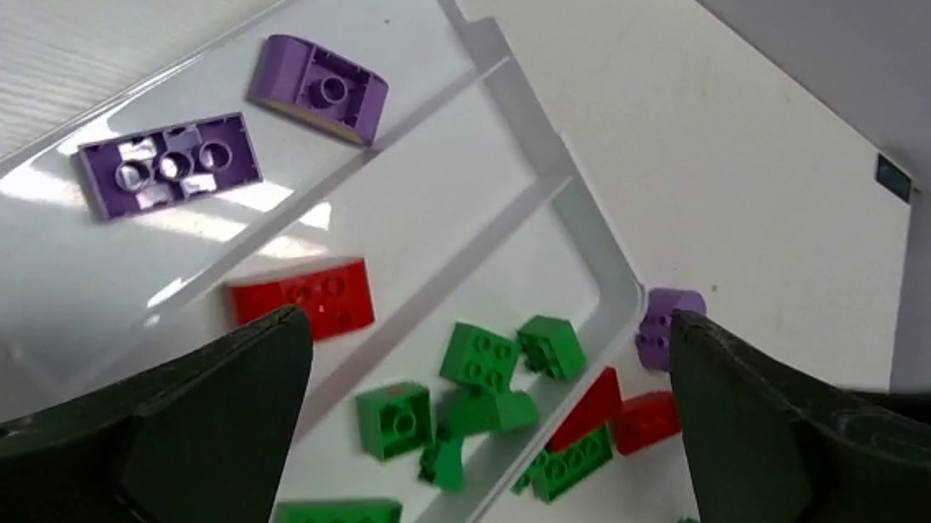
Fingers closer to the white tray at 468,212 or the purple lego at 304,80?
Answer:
The purple lego
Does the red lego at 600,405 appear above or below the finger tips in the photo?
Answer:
Below
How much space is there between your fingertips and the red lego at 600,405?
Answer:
Approximately 30.3 centimeters
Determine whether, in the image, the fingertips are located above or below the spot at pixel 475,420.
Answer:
Above
